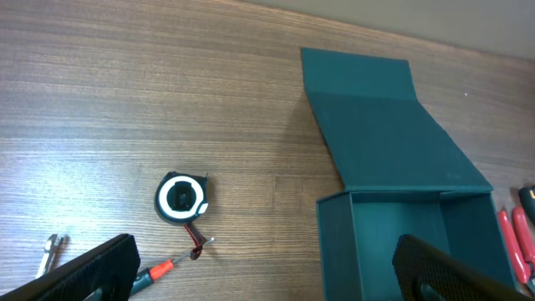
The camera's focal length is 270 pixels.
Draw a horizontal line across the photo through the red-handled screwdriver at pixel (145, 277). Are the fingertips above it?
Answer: Yes.
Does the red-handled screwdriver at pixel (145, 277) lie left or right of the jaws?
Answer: Left!
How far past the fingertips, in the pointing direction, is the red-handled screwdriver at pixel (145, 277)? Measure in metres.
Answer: About 0.118 metres, forward only.
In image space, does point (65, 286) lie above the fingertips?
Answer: No.
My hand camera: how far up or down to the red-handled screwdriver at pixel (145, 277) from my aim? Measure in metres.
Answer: About 0.163 metres down.
